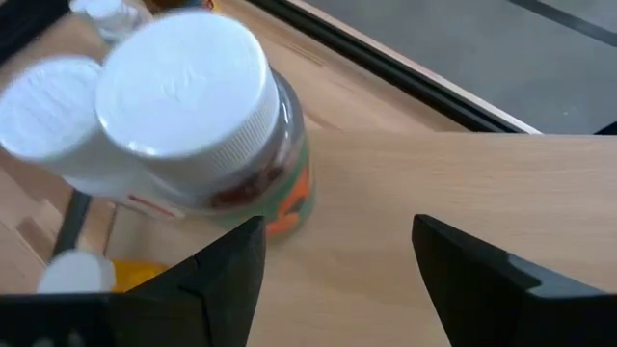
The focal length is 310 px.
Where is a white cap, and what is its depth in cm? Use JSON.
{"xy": [187, 93], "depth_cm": 8.3}
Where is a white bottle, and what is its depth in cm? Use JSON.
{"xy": [52, 135], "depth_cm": 10.8}
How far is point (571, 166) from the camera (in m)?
0.187
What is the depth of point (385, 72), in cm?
37.9
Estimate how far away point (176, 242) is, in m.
0.188
